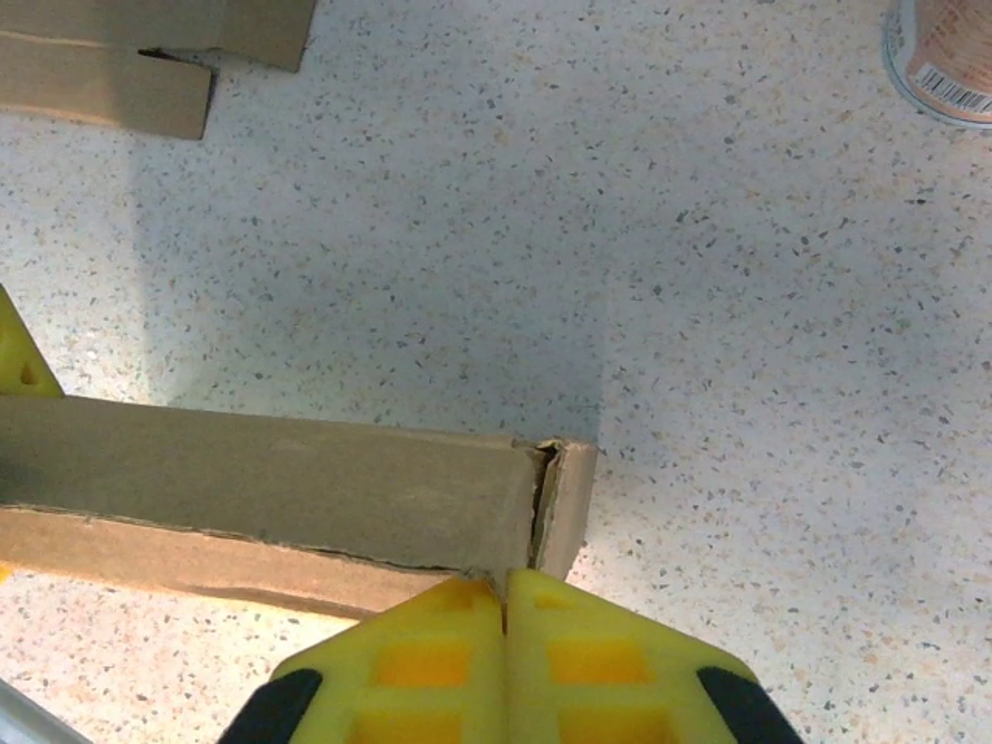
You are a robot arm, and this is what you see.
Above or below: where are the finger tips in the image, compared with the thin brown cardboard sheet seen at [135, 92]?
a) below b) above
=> a) below
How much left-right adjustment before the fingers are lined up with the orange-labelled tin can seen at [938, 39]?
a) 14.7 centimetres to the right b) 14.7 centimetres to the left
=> a) 14.7 centimetres to the right
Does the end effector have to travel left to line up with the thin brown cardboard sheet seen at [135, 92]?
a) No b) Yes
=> b) Yes
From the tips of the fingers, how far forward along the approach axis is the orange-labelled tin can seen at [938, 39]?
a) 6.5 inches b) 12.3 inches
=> a) 6.5 inches
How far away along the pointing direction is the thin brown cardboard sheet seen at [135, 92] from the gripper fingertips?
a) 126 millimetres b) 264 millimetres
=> b) 264 millimetres
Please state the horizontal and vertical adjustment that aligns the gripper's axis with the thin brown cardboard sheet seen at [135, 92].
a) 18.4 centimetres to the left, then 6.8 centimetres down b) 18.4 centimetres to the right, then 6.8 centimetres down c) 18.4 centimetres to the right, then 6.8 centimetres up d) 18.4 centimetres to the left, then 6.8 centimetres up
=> d) 18.4 centimetres to the left, then 6.8 centimetres up
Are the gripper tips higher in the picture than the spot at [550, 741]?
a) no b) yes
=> b) yes
